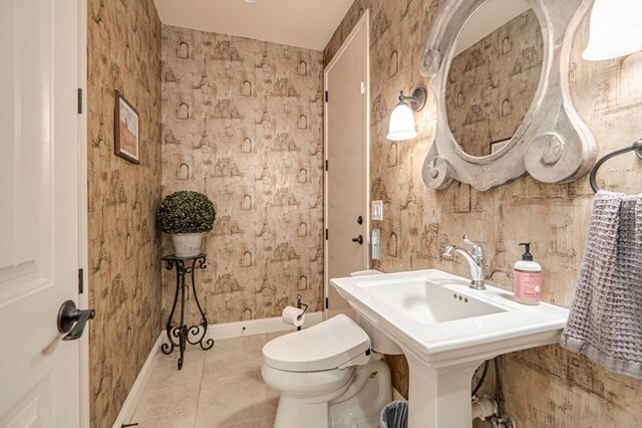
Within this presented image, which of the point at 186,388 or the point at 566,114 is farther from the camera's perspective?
the point at 186,388

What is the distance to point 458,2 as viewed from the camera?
1195mm

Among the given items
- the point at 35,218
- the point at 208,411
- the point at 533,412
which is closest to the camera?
the point at 35,218

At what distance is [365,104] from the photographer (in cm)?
208

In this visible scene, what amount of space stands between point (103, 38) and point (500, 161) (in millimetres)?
1804

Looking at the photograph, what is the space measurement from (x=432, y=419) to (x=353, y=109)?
2058 mm

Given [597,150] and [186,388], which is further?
[186,388]

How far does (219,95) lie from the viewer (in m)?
2.65

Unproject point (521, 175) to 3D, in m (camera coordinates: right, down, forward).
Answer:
(0.67, -0.13, 0.96)

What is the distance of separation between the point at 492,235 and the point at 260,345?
218 centimetres

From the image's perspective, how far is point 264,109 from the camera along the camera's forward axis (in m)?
2.78

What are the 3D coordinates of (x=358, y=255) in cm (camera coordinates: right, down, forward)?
(29, 32, 218)

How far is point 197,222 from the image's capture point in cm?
223

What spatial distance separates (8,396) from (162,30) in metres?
2.91

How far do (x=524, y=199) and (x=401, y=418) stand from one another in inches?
43.3

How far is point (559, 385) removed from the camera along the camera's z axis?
2.83 ft

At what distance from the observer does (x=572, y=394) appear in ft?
2.72

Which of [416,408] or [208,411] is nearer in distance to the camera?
[416,408]

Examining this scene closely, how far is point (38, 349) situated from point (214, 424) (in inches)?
55.0

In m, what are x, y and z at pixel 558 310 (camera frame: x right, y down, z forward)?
(0.69, 0.28, 0.83)

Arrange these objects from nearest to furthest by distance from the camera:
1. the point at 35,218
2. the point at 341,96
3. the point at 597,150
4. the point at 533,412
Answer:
the point at 35,218
the point at 597,150
the point at 533,412
the point at 341,96

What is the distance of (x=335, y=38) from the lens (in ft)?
8.53

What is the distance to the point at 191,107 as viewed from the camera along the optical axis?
2580 mm
